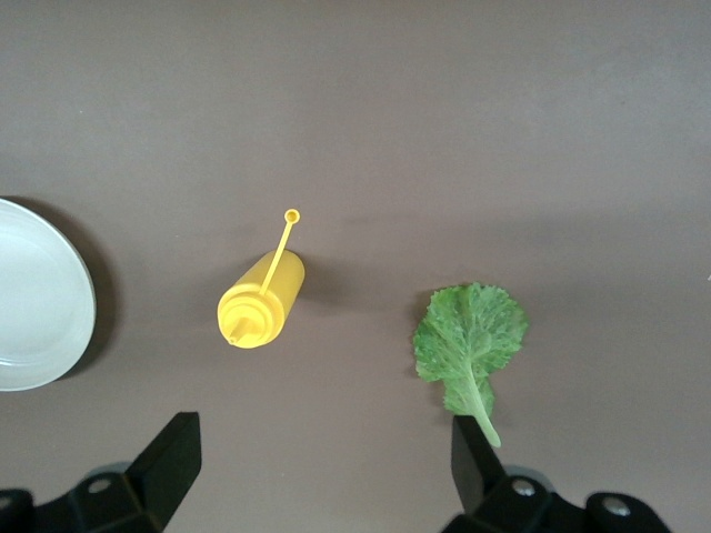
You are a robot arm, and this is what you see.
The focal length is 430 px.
Prompt: If the image were rotated 180 degrees, which side would the green lettuce leaf be on, left or right?
Response: left

Prompt: After rotating the picture half a turn, is the green lettuce leaf on the right or left of the yellow squeeze bottle seen at 252,310?
Response: left

Prompt: In a depth map from this camera where larger values mean farther, would the green lettuce leaf have a smaller value than the yellow squeeze bottle seen at 252,310?
Response: no

Prompt: If the true camera distance of the green lettuce leaf were mistakenly recorded as the distance of the yellow squeeze bottle seen at 252,310, would the recorded value for the yellow squeeze bottle seen at 252,310 be too high or too low?
Response: too high

